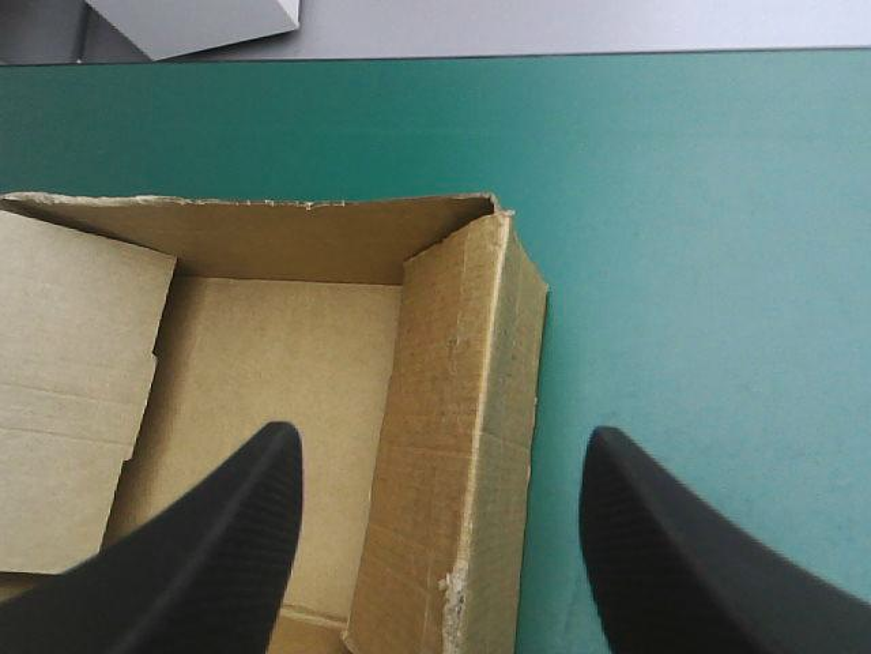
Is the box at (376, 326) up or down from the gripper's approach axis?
Down.

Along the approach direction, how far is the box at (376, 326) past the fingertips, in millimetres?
Approx. 240 mm.

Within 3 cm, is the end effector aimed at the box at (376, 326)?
No.

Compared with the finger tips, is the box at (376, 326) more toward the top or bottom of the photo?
Top.

